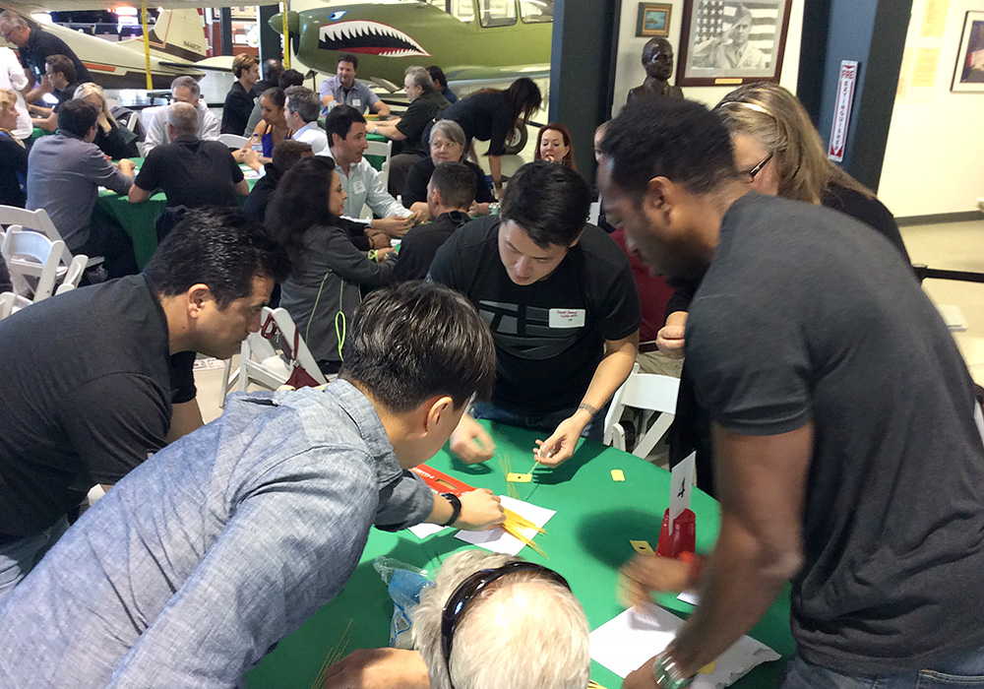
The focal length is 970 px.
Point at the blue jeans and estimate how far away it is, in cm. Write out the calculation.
Location: (541, 419)
Edges: (472, 411), (604, 426)
Size in pixels = sqrt((604 - 472)**2 + (426 - 411)**2) = 133 px
Real size ~ 32.5 cm
Depth = focal length * real size / size in pixels = 970 * 32.5 / 133 = 237.0 cm
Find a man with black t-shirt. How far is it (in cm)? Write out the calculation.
Location: (545, 311)
Edges: (536, 160), (554, 465)
Size in pixels = sqrt((554 - 536)**2 + (465 - 160)**2) = 306 px
Real size ~ 72.1 cm
Depth = focal length * real size / size in pixels = 970 * 72.1 / 306 = 228.6 cm
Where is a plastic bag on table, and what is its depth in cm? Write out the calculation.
Location: (401, 595)
Edges: (399, 561), (404, 648)
Size in pixels = sqrt((404 - 399)**2 + (648 - 561)**2) = 87 px
Real size ~ 14.9 cm
Depth = focal length * real size / size in pixels = 970 * 14.9 / 87 = 166.1 cm
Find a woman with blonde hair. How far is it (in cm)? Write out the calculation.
Location: (766, 171)
Edges: (674, 464), (804, 109)
Size in pixels = sqrt((804 - 674)**2 + (464 - 109)**2) = 378 px
Real size ~ 77.9 cm
Depth = focal length * real size / size in pixels = 970 * 77.9 / 378 = 199.9 cm
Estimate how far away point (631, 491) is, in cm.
204.0
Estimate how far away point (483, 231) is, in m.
2.31
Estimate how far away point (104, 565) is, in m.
1.34
